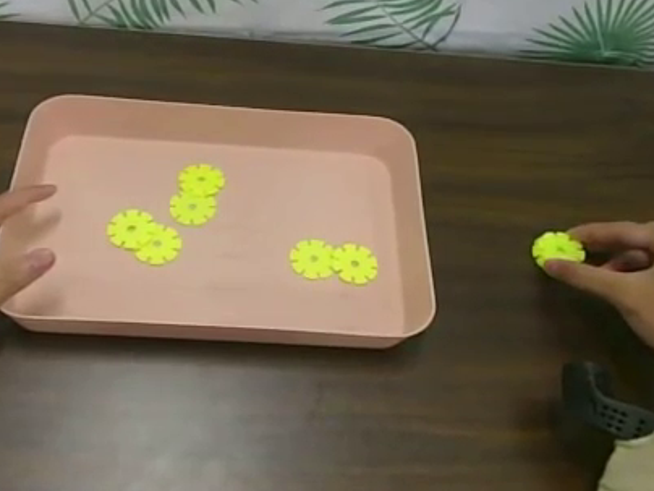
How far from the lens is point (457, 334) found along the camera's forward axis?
0.541 metres

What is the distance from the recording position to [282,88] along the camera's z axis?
633 mm

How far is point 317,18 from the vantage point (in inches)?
25.81

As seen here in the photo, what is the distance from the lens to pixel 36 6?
611 mm

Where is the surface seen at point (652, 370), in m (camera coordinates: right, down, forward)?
(0.212, 0.089, 0.536)

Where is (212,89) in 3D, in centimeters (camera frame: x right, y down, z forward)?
(-9.4, -14.1, 61.7)

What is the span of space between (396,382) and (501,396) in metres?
0.067

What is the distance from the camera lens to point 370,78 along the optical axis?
2.201 feet

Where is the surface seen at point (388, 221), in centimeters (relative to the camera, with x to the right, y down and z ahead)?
(4.4, -2.0, 56.5)

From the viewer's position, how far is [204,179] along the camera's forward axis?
550 millimetres

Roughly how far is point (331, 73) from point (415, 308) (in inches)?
10.37

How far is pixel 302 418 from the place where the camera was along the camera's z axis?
0.481 m

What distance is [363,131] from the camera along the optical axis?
60.3cm

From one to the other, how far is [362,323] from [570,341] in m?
0.147

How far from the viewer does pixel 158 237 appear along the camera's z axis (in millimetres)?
518
